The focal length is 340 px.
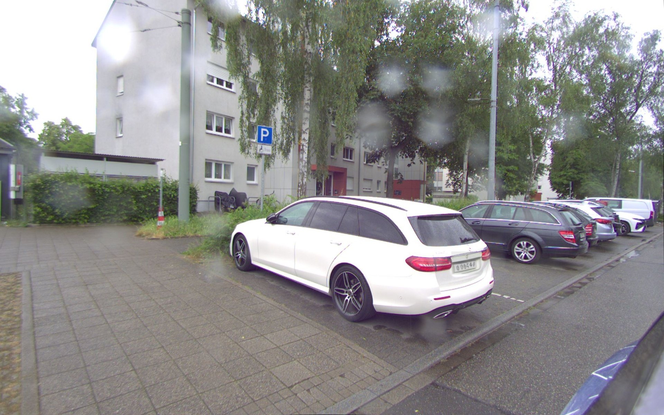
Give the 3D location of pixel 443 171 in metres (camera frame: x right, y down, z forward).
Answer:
(21.25, -5.64, 63.09)

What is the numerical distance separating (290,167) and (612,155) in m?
30.6

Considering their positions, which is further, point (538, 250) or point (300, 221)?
point (538, 250)

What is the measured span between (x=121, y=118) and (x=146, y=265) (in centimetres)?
2019

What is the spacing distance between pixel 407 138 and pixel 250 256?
19.0 meters

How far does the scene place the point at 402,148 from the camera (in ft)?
83.1

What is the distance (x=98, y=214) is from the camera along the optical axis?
38.3 ft

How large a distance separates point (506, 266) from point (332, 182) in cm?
1842

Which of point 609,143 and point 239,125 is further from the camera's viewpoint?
point 609,143

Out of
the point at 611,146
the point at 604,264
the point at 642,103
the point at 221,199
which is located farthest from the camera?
the point at 611,146

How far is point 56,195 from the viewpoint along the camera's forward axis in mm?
10873

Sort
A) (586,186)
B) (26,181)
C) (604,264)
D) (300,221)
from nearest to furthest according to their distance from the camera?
(300,221), (604,264), (26,181), (586,186)

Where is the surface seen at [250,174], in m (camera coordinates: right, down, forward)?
(-5.40, -1.99, 24.00)

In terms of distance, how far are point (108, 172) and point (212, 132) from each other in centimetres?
750

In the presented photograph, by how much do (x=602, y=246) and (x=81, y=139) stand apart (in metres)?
62.9

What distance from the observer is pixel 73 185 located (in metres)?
11.2

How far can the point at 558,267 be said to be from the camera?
7922 mm

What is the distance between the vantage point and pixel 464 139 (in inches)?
781

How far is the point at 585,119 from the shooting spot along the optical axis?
26719mm

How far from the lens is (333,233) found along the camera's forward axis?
182 inches

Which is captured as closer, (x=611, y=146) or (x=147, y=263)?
(x=147, y=263)

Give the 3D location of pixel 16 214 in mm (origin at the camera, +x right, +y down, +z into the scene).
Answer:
(-11530, 377, 12734)

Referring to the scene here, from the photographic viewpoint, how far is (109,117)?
2312 cm
